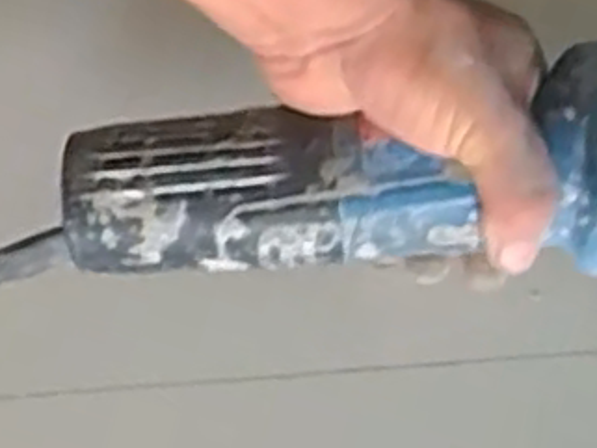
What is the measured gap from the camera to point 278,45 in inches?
14.20

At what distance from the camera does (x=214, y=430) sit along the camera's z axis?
481 millimetres

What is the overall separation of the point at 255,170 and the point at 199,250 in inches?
1.36

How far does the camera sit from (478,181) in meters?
0.360

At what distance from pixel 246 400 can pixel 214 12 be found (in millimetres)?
199

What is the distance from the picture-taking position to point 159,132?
1.295 feet

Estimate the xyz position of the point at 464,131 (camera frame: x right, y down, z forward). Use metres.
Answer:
(0.053, -0.030, 0.352)

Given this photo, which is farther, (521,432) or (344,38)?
(521,432)

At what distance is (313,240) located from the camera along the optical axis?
38.3 centimetres

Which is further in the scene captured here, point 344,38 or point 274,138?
point 274,138

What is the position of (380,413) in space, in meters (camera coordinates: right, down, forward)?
(0.037, 0.084, 0.496)

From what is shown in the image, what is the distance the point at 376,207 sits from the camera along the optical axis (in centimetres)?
37.6

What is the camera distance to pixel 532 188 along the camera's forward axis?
35.7cm

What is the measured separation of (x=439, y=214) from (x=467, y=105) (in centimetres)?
4.6

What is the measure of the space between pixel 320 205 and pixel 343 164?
0.016 metres

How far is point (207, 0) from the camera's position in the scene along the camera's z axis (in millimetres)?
349

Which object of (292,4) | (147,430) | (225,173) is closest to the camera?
(292,4)

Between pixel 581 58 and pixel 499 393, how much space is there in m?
0.173

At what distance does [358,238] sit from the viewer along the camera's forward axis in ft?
1.258

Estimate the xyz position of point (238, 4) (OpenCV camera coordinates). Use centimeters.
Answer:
(-1.9, -6.9, 34.8)

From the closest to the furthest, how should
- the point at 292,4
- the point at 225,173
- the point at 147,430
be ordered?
the point at 292,4 → the point at 225,173 → the point at 147,430

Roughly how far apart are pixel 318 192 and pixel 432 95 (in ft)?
0.177

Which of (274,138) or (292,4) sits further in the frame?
(274,138)
